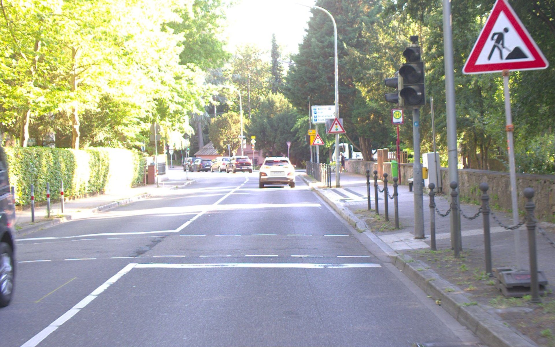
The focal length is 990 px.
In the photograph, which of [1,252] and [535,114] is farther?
[535,114]

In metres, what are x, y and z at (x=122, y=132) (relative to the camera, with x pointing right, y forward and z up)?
(-8.55, 55.46, 2.07)

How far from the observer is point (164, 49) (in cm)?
4234

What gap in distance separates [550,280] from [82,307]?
5145 millimetres

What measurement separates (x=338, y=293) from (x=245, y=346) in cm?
330

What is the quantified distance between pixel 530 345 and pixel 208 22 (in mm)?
65183

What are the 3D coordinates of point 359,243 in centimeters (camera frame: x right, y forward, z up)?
(153, 1809, -133)

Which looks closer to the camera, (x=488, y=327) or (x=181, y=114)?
(x=488, y=327)

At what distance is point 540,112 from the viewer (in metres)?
26.8

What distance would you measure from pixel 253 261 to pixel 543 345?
7.68 metres

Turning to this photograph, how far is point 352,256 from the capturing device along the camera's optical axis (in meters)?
15.6

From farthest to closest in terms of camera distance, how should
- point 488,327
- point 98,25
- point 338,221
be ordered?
point 98,25
point 338,221
point 488,327

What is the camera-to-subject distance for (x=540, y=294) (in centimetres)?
904

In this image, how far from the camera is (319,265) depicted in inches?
569

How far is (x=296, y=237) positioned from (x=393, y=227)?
2.31 meters

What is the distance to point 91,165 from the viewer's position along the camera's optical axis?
39.2m

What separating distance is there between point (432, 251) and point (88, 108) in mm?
31382

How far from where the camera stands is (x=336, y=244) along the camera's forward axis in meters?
18.0

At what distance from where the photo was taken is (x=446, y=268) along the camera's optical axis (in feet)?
41.4

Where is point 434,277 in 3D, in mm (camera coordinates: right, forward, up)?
(1914, 11922, -1289)

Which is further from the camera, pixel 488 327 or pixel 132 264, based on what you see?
pixel 132 264

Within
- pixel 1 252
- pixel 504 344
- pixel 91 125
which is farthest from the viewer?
pixel 91 125

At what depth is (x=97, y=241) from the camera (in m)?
19.3
